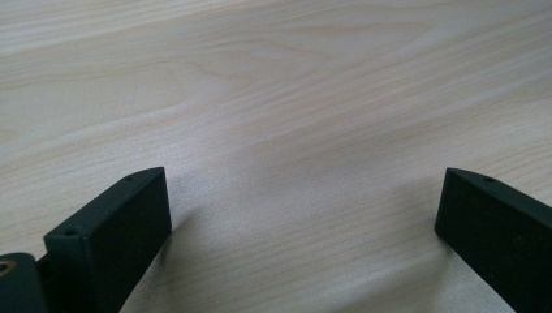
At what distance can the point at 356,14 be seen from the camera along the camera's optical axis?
193 mm

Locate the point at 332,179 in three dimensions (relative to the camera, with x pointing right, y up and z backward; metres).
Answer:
(0.027, -0.011, -0.132)

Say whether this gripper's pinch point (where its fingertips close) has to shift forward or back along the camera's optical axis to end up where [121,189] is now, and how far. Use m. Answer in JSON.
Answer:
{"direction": "back", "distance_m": 0.036}

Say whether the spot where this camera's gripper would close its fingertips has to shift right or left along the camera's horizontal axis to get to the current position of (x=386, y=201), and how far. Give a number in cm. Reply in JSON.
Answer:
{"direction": "right", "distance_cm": 3.9}

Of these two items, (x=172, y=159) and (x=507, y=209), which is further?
(x=172, y=159)

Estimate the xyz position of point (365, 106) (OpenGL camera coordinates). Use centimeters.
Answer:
(4.9, 2.7, -15.3)

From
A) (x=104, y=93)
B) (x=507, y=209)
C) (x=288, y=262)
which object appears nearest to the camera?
(x=507, y=209)

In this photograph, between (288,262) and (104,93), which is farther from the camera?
(104,93)

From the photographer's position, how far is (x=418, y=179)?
0.429 feet

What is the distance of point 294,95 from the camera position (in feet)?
0.516

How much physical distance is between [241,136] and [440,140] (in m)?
0.101

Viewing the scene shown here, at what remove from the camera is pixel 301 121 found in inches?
5.85

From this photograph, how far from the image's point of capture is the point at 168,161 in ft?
0.452

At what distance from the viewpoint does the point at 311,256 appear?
0.115m

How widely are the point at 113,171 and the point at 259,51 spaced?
0.108 m

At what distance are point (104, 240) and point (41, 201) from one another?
0.094m

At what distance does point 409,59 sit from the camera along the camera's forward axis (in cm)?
17.0

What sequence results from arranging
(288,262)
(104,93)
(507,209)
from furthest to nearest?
1. (104,93)
2. (288,262)
3. (507,209)

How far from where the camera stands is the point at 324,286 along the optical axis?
4.30 inches

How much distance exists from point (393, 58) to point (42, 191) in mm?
200

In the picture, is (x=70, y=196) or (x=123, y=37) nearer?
(x=70, y=196)

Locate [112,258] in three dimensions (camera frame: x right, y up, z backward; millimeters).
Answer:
(-39, -24, -66)

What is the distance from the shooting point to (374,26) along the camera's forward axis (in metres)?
0.186

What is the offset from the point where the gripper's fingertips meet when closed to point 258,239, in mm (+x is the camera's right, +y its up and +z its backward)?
(-18, -28, -6)

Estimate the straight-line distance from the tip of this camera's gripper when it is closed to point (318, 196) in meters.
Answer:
0.021

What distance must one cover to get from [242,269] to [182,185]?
0.047m

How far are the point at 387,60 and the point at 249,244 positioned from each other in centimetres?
13.4
